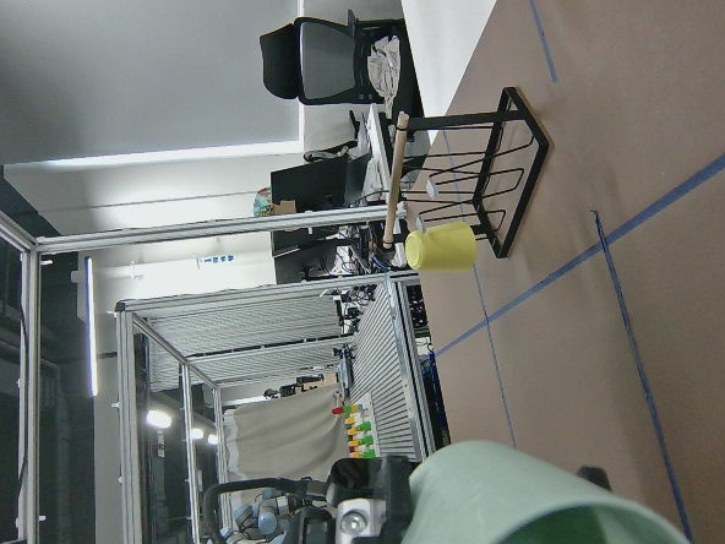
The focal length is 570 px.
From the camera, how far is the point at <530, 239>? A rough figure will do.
79 centimeters.
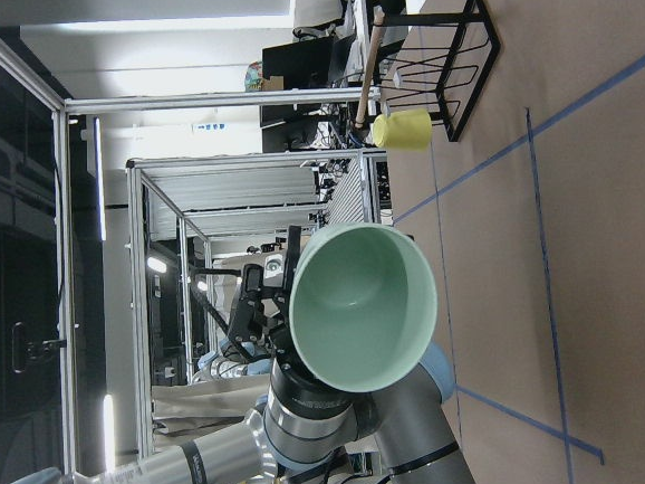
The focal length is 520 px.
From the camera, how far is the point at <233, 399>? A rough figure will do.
193 centimeters.
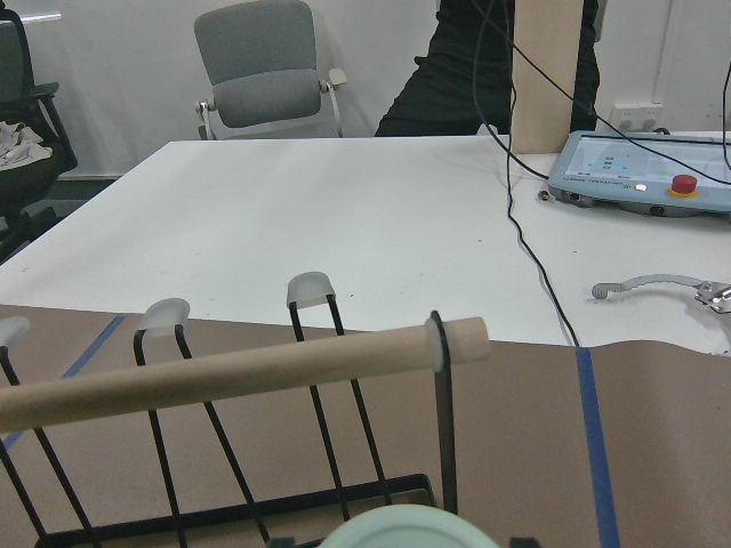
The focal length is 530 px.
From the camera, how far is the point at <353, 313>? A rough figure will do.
63 centimeters.
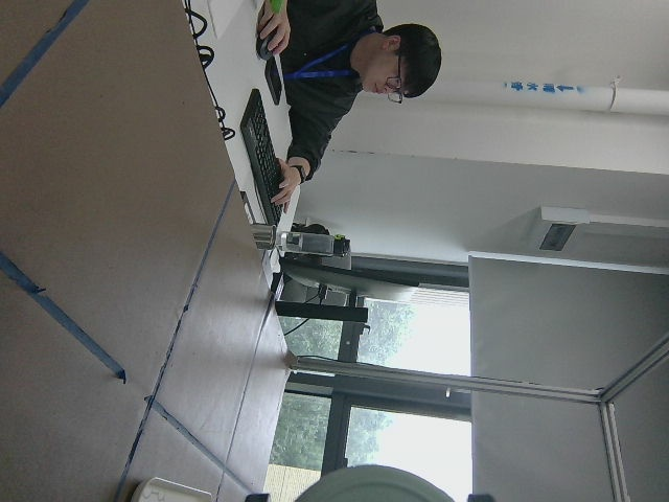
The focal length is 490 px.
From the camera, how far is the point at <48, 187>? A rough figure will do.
40 centimeters.
